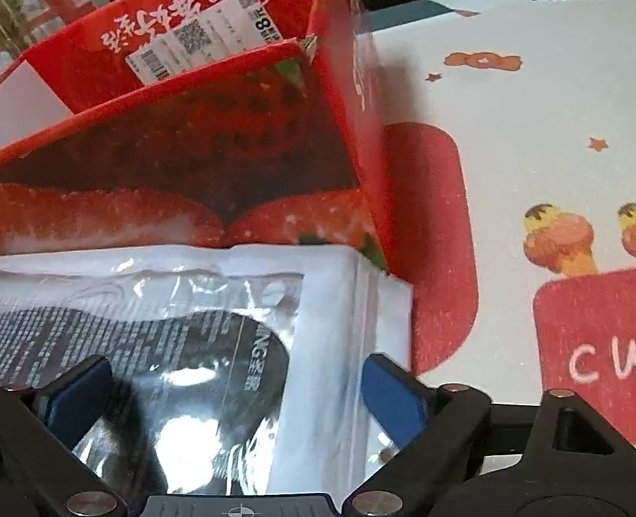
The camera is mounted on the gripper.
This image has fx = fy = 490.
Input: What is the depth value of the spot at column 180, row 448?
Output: About 14.3 cm from the camera.
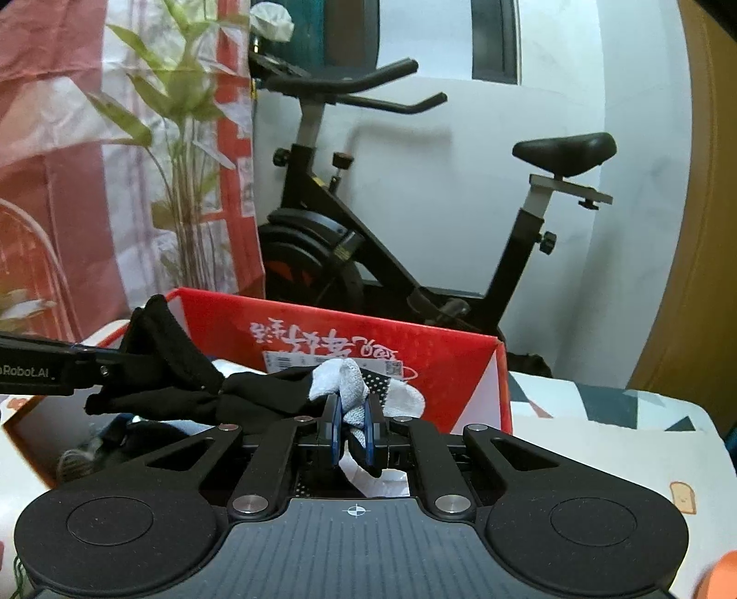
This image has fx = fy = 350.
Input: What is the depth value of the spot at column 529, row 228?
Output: About 68.0 cm from the camera.
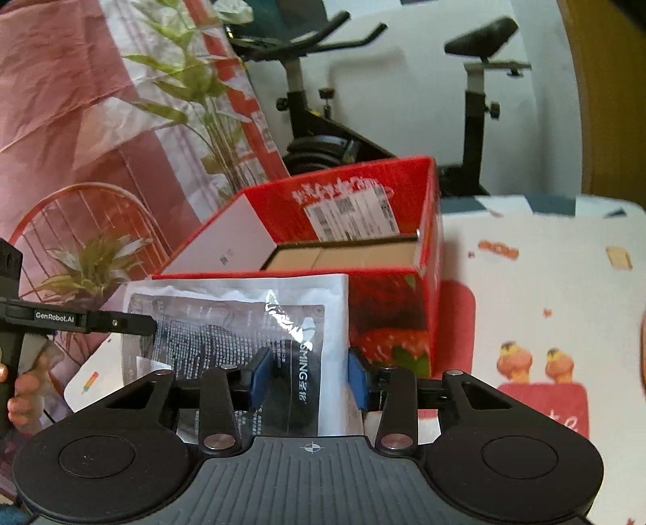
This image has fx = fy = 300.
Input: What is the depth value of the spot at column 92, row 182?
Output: About 47.5 cm from the camera.
